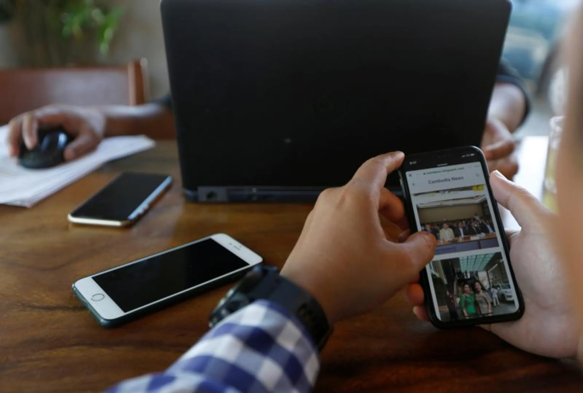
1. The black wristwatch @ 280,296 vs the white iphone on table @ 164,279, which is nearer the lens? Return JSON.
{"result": "black wristwatch"}
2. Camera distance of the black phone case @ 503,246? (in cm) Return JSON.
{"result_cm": 58.8}
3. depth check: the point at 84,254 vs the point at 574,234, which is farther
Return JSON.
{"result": "point at 84,254"}
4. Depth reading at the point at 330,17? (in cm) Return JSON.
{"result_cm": 68.1}
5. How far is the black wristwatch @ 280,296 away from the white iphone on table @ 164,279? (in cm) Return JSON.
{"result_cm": 15.0}
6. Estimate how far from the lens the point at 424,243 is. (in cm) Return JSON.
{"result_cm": 56.2}
